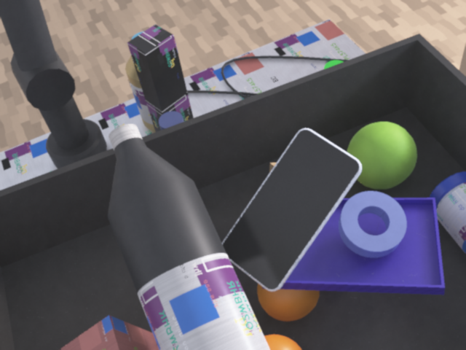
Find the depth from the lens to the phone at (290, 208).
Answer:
Looks like 56.8 cm.
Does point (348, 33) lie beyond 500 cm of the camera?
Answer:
Nope
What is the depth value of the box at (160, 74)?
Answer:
It's roughly 68.0 cm from the lens.
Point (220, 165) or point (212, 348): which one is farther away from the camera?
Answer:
Farther: point (220, 165)
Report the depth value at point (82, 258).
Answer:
71.2 cm from the camera.
